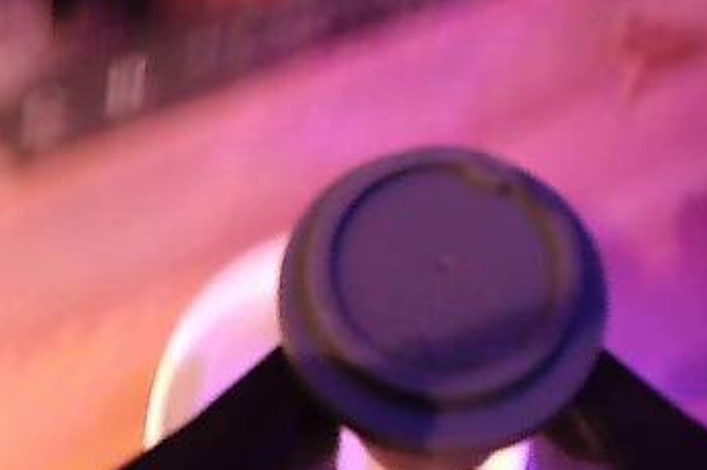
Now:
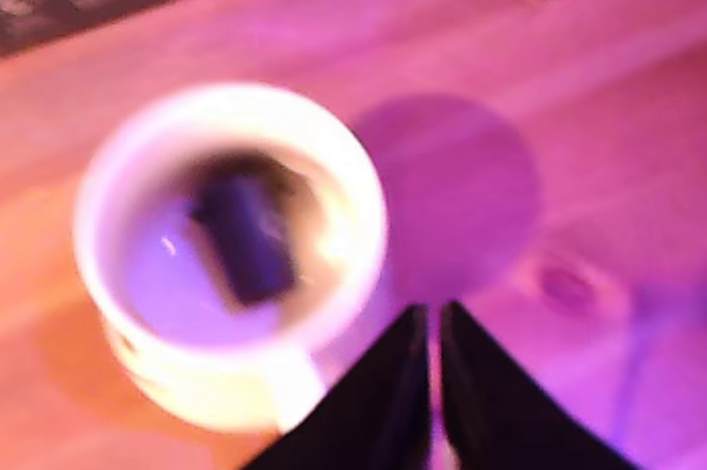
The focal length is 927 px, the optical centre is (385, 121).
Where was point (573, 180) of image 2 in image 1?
[691, 300]
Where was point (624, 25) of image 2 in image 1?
out of view
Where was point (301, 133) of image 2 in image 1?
hidden
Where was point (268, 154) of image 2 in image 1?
hidden
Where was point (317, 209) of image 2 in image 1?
hidden
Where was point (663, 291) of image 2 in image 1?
out of view
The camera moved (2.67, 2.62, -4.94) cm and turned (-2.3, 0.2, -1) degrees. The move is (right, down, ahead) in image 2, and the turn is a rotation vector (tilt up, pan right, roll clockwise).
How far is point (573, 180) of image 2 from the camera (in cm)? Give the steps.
Same point in image 1: (691, 300)
Lens distortion: small
Without the rotation = (691, 300) rotated by (2.3, -0.2, 1) degrees = (682, 267)
Shift in x = 682 − 573 = 109 px
Pixels from centre = 682 − 385 = 297 px
Depth = (focal length × move right − pixels from centre × move ahead) ÷ shift = (927 × 2.67 − 297 × (-4.94)) ÷ 109 = (2475.09 − (-1467.18)) ÷ 109 = 3942.27 ÷ 109 = 36.2 cm
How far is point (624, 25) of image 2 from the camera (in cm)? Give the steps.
Same point in image 1: out of view, so can't triangulate
Estimated depth ≈ 39.5 cm
